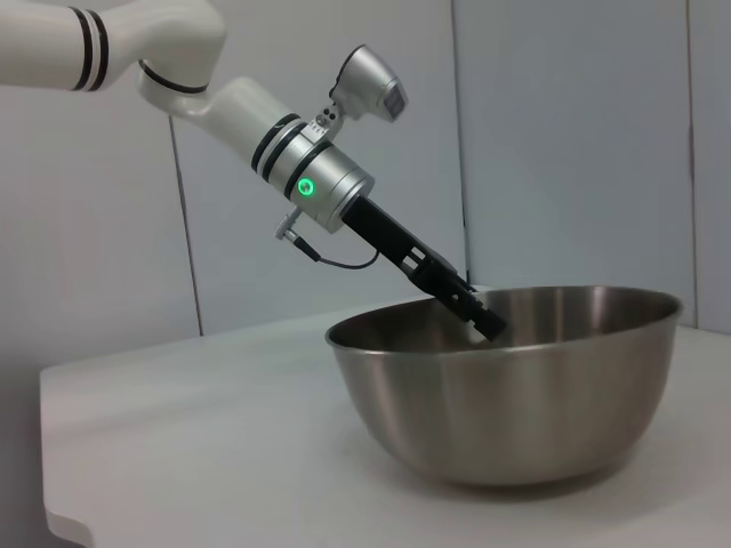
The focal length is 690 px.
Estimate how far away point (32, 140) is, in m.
0.754
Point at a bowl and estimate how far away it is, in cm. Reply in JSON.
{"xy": [514, 400], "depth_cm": 35.5}
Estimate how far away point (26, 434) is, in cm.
79.1
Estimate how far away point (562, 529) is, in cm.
36.7
